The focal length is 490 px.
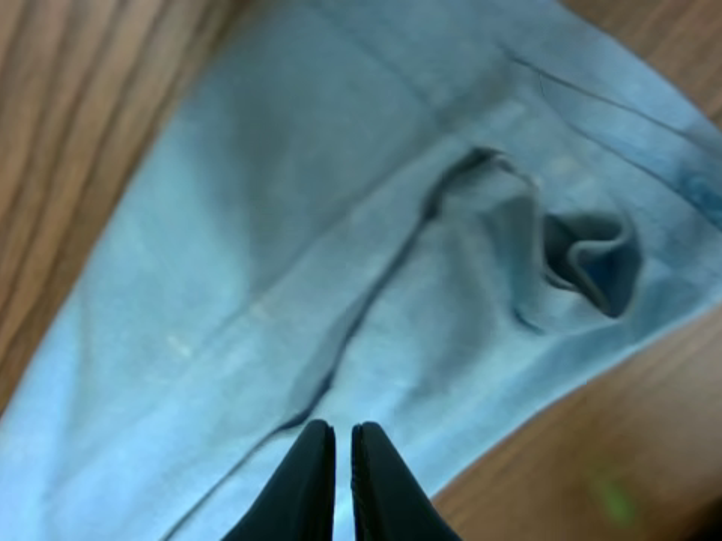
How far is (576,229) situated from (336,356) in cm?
8.8

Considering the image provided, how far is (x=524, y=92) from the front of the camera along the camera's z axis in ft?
0.42

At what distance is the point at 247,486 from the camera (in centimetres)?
21.3

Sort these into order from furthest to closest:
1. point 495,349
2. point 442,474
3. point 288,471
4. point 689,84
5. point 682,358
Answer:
point 442,474, point 682,358, point 495,349, point 689,84, point 288,471

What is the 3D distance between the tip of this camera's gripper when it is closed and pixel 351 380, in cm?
8.4

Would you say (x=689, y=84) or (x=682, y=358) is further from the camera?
(x=682, y=358)

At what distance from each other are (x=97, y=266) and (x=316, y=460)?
11.2 centimetres

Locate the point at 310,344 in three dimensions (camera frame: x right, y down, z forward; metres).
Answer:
(-0.018, 0.026, 0.170)

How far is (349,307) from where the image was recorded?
16.2 cm

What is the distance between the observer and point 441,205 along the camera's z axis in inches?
5.66

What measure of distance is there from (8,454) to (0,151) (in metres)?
0.14

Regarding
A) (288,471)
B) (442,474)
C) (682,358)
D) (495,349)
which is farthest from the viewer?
(442,474)

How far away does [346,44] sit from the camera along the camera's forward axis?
0.12 meters

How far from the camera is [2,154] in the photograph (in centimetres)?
12.9

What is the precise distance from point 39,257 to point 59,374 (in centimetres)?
5.0

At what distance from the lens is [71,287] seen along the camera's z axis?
0.15m

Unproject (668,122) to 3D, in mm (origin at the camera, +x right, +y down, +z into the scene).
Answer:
(84, -40, 135)

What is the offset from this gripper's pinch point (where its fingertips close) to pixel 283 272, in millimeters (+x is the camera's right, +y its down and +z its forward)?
(-20, -34, 59)

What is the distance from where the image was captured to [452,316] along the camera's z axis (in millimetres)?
164

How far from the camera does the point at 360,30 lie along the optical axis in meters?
0.12

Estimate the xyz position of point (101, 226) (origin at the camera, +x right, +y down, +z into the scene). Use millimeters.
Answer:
(-78, -13, 144)

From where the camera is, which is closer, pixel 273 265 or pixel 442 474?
pixel 273 265

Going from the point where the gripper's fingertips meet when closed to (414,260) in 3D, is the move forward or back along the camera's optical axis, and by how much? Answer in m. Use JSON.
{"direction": "forward", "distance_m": 0.058}

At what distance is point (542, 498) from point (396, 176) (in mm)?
189

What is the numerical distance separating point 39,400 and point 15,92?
0.12 metres

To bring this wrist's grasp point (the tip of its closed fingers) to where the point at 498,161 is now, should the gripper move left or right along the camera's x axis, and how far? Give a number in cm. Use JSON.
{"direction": "right", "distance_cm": 4.2}

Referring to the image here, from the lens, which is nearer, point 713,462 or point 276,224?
point 276,224
